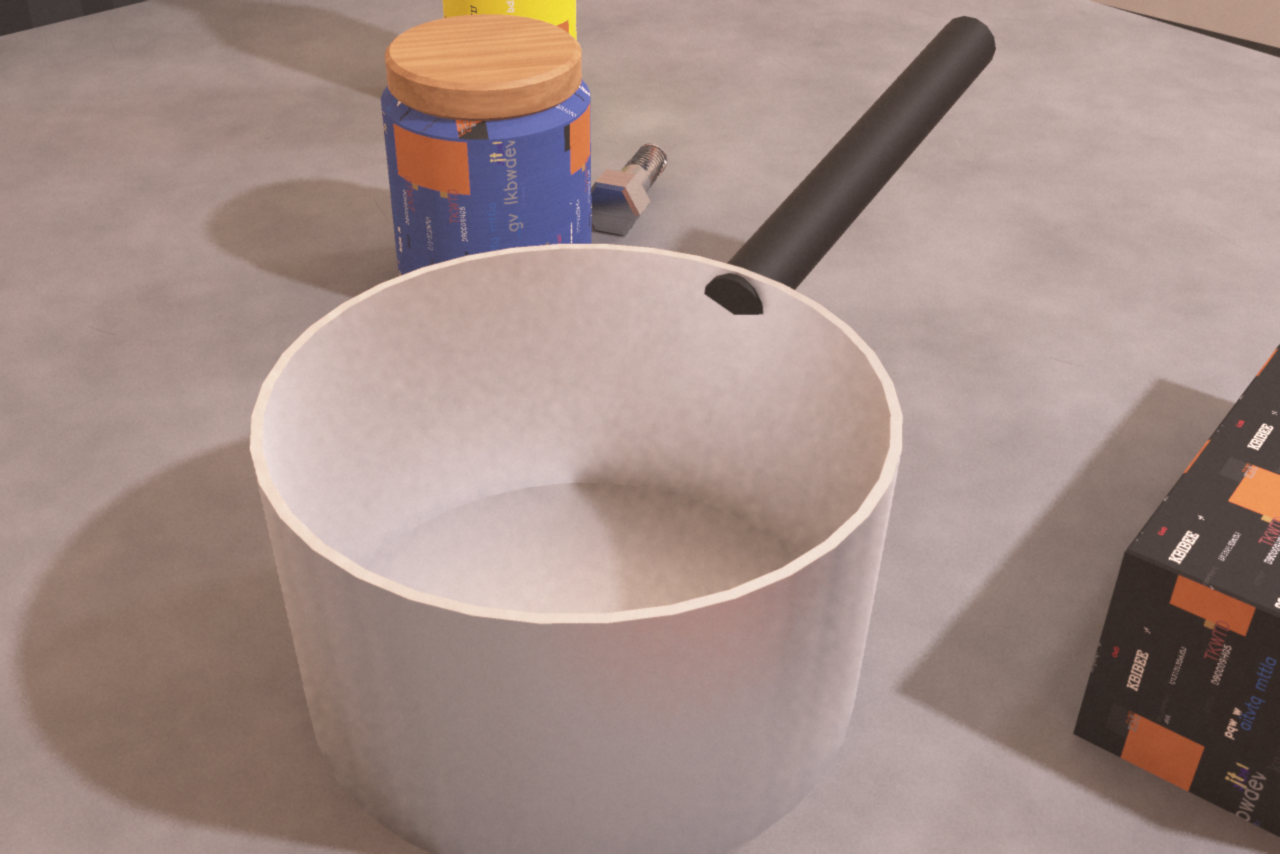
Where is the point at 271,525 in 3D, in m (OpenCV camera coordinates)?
(-0.091, 0.024, 0.346)

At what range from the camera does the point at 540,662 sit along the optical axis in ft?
1.023

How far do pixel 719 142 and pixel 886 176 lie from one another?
0.862 ft

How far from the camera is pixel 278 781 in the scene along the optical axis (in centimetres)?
38.8

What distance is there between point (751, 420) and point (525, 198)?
15.0cm

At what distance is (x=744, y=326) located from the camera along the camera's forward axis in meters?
0.436

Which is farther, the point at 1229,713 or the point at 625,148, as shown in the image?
the point at 625,148

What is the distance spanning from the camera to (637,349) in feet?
1.502

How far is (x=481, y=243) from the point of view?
0.553m

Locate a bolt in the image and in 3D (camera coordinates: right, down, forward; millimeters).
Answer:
(626, 191), at (-6, -105, 630)

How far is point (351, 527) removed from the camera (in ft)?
1.446

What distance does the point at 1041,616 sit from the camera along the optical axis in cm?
44.5

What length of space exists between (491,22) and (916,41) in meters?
0.363

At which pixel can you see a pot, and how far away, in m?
(595,501), 0.482 m

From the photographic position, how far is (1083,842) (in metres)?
0.375

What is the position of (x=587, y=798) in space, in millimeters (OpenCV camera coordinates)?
(-13, 90, 341)

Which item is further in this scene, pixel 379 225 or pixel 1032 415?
pixel 379 225

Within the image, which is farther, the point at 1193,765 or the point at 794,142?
the point at 794,142

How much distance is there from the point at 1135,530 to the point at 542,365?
209 mm
